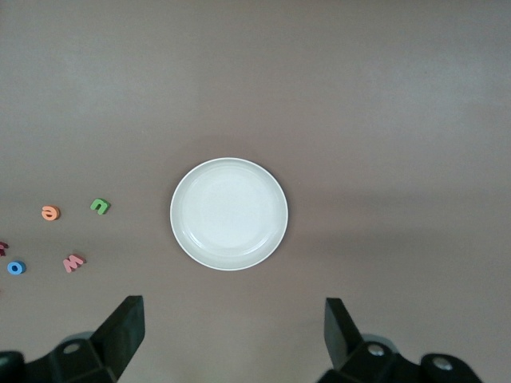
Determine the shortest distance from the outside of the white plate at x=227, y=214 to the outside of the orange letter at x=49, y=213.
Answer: 0.194 m.
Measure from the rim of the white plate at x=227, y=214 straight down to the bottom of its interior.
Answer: 0.018 m.
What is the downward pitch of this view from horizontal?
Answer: 79°.
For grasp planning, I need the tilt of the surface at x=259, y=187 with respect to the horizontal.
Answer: 19°.
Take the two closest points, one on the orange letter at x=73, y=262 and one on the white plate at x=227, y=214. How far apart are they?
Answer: 0.175 m.
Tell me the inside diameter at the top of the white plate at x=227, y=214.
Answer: 0.187 m.
